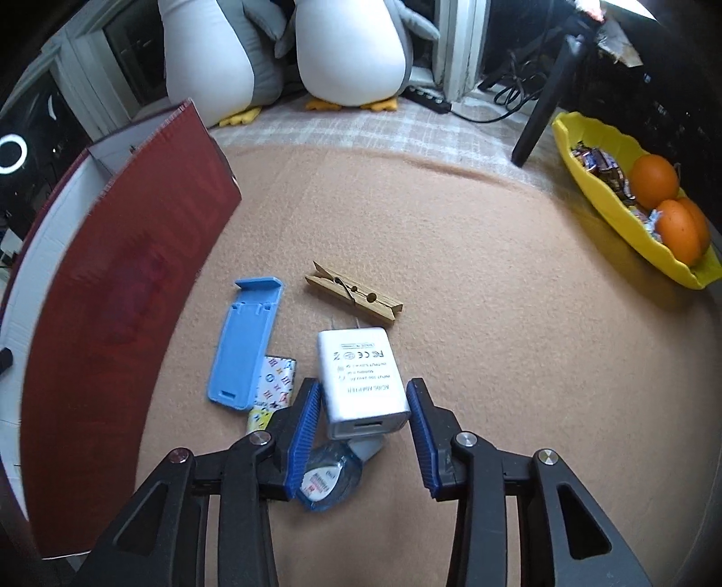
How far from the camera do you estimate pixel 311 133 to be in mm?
237

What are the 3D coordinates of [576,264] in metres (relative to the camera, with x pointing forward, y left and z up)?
(0.167, -0.166, 0.038)

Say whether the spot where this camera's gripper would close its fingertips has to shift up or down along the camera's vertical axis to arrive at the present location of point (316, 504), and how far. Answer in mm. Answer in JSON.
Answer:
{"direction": "down", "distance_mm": 56}

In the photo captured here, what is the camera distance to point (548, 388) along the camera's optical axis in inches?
5.42

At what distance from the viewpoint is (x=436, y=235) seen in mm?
179

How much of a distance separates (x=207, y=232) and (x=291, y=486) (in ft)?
0.591

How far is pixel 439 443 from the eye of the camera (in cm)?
7.7

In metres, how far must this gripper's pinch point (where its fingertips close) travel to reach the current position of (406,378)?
0.029

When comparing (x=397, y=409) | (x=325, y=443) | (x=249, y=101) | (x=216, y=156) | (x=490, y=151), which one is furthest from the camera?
(x=249, y=101)

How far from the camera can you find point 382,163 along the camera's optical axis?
21.0 centimetres

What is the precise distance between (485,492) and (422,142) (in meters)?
0.266

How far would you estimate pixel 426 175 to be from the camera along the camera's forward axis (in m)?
0.202

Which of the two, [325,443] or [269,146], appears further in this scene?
[269,146]

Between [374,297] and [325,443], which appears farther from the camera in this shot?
[374,297]

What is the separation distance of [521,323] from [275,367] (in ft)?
0.486

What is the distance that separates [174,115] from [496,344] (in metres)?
0.238

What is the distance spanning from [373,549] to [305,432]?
95mm

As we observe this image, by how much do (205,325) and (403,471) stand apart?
0.494ft

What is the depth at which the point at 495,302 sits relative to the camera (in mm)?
160

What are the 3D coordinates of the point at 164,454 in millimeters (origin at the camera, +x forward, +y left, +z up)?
(134, 132, -94)

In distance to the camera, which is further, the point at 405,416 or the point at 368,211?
the point at 368,211

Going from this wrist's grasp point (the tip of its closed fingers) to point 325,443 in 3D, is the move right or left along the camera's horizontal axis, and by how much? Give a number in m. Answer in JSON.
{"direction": "left", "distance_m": 0.020}

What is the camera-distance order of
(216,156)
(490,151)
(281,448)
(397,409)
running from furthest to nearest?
(490,151)
(216,156)
(397,409)
(281,448)

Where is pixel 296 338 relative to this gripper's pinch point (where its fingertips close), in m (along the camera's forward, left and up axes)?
(0.030, 0.039, 0.022)

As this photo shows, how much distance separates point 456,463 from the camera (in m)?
0.070

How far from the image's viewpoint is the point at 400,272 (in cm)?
17.1

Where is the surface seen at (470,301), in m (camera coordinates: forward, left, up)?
(0.161, -0.066, 0.007)
